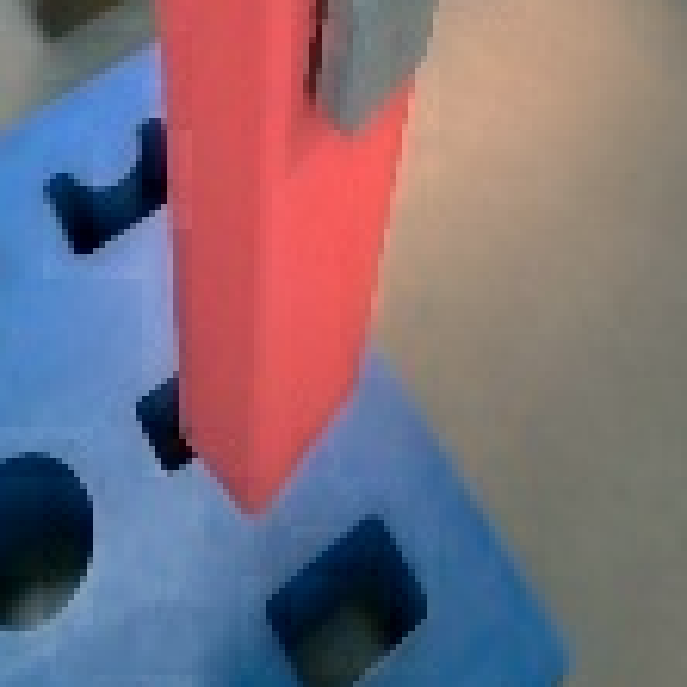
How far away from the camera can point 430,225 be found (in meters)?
0.421

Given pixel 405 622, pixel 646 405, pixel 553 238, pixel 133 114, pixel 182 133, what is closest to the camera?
pixel 182 133

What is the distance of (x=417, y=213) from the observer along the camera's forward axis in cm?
42.3

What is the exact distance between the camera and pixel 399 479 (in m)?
0.317

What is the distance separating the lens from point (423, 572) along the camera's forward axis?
0.305 meters

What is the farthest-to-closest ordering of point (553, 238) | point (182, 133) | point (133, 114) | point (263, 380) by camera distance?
point (553, 238) → point (133, 114) → point (263, 380) → point (182, 133)

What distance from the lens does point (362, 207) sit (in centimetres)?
19.0

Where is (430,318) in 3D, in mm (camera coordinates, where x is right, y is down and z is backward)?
(34, -8, -402)

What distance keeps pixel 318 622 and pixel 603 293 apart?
16.3cm

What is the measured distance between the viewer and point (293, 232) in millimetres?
174

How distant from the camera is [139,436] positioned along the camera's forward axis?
12.35 inches

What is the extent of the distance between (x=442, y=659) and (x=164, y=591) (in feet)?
0.271

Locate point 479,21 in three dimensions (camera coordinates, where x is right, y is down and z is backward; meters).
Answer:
(0.066, -0.118, -0.475)

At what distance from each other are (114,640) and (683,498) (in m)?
0.214

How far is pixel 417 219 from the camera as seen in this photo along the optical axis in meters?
0.422

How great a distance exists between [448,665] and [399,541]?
31 millimetres

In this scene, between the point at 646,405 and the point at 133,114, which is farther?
the point at 646,405

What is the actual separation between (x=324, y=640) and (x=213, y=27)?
22.5 cm

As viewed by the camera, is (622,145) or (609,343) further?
(622,145)

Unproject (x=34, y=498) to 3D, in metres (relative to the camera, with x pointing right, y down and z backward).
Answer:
(-0.104, 0.039, -0.323)

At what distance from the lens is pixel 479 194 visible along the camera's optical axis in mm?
430

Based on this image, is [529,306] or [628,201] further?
[628,201]
